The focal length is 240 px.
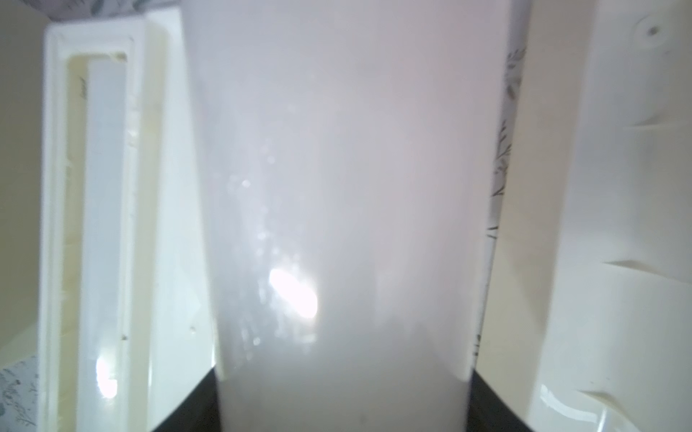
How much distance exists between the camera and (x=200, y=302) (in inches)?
5.59

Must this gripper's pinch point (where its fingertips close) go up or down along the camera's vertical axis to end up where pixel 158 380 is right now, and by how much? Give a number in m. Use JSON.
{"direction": "down", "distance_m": 0.047}

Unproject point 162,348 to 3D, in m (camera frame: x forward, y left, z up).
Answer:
(0.148, 0.111, -0.078)

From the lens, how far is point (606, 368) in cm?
16.3

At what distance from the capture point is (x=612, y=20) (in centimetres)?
15.8

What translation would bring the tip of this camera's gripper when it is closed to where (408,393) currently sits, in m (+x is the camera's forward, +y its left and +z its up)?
(-0.024, -0.019, 0.000)

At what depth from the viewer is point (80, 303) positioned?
16.5 cm

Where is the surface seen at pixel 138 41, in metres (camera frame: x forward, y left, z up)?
(0.144, 0.122, 0.095)

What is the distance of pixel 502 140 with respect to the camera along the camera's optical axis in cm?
17.4

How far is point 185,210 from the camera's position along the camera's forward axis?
14.6cm

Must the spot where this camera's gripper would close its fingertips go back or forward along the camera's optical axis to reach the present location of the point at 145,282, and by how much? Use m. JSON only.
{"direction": "forward", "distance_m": 0.048}

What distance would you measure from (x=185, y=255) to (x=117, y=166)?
72 mm

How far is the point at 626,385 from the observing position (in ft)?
0.53

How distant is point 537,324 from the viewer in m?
0.17

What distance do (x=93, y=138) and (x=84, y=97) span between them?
0.03 metres

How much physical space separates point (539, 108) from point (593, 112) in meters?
0.03

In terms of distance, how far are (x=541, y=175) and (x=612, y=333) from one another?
0.11 m

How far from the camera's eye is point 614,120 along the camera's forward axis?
0.16 m

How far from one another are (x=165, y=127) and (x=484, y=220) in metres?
0.22

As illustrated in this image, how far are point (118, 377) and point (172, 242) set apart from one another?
0.09 m

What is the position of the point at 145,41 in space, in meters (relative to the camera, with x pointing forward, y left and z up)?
(0.143, 0.117, 0.094)

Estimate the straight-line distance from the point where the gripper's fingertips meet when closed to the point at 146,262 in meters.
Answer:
0.13
